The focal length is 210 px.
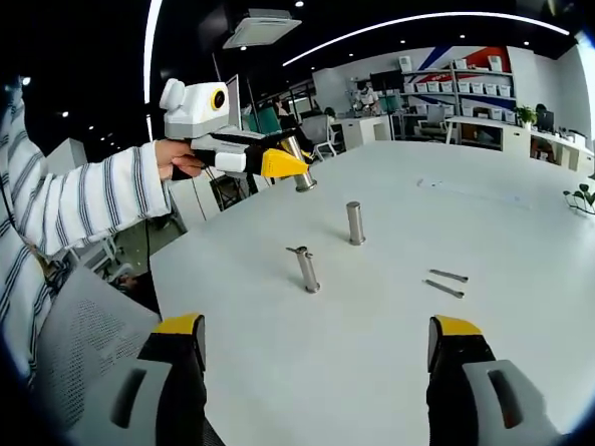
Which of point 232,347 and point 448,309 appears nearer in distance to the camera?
point 448,309

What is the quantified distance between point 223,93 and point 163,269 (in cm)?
38.0

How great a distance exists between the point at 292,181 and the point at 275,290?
18.70 inches

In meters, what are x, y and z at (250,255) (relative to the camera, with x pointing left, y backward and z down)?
(0.083, -0.366, 0.056)

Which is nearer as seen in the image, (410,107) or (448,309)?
(448,309)

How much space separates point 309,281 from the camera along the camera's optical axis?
248mm

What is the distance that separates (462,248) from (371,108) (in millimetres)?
4462

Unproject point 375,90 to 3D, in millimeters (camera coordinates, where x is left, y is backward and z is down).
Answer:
(-1437, -3246, -2495)

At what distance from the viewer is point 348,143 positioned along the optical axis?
338.4cm

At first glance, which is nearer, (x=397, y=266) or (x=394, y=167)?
(x=397, y=266)

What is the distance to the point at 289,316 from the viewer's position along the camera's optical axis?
230 mm

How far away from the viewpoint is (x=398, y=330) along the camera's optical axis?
6.90 inches

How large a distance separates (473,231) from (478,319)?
174mm

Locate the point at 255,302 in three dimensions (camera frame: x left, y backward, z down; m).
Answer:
(0.056, -0.264, 0.104)

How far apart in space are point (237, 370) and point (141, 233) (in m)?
4.17

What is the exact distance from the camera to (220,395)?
149 mm

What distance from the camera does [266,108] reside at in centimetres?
175.6

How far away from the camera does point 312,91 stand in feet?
16.65

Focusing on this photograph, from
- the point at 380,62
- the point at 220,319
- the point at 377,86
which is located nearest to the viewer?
the point at 220,319

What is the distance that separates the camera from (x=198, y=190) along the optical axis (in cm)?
188.6

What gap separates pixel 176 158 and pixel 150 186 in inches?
1.90

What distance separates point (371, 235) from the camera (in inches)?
12.97

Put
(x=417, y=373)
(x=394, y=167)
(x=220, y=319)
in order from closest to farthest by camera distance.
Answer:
(x=417, y=373) → (x=220, y=319) → (x=394, y=167)
